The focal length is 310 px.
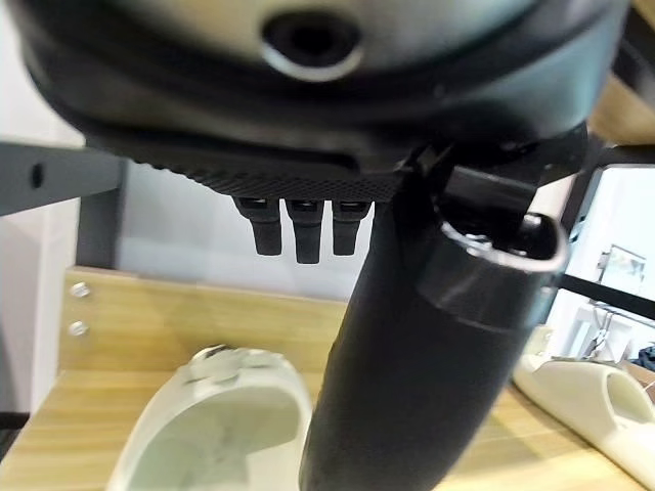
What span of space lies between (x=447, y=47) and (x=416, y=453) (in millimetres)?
82

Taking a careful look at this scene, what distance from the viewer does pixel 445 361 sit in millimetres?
61

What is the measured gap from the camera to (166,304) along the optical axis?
9.69 inches

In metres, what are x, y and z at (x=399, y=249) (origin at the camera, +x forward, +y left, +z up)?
(0.061, -0.011, 0.002)

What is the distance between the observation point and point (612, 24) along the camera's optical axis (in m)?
0.046

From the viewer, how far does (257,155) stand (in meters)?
0.061

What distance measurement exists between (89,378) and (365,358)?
0.262 metres

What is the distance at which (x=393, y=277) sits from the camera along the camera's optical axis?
6.2cm

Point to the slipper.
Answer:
(216, 431)

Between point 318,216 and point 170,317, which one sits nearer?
point 318,216

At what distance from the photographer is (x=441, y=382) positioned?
6.3 centimetres

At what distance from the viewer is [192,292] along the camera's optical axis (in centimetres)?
25.1

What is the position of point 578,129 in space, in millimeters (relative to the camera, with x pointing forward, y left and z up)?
(61, -47, 25)

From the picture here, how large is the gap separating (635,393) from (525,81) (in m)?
0.433

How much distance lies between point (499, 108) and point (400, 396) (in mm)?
58

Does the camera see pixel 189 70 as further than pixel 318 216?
No

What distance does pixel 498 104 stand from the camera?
0.050 m

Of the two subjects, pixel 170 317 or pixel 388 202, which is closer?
pixel 388 202
